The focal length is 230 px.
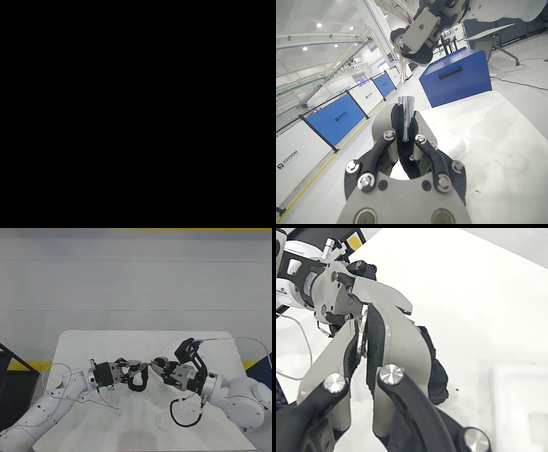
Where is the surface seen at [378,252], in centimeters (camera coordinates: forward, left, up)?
(63.7, 9.8, 25.3)

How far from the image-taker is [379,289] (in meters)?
0.20

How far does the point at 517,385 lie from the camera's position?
1.405ft

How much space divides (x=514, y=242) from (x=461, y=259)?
3.078 ft

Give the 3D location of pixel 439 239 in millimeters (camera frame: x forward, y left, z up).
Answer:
(606, -72, 265)

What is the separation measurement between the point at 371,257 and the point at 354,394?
0.38 metres

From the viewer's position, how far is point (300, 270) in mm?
267

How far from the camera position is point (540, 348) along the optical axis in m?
0.44

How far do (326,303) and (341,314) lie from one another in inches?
0.92

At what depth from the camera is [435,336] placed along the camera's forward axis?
0.49 meters

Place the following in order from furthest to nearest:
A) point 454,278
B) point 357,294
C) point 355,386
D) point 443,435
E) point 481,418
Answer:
point 454,278, point 355,386, point 481,418, point 357,294, point 443,435

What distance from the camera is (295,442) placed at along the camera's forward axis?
0.06 m

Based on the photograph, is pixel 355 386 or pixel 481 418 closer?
pixel 481 418

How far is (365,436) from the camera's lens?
437 mm

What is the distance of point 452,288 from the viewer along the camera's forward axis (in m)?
0.53

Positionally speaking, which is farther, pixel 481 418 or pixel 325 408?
pixel 481 418

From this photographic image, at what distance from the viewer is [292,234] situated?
3.849 ft

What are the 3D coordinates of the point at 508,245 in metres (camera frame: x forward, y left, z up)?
(1.312, -0.526, 0.524)

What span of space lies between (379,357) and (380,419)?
2.7 centimetres

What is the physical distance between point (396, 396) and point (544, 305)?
1.544 feet

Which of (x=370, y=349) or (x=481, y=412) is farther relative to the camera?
(x=481, y=412)

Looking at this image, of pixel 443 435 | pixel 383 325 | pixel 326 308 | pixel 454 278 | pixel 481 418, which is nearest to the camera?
pixel 443 435

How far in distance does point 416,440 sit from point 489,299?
47.1 centimetres
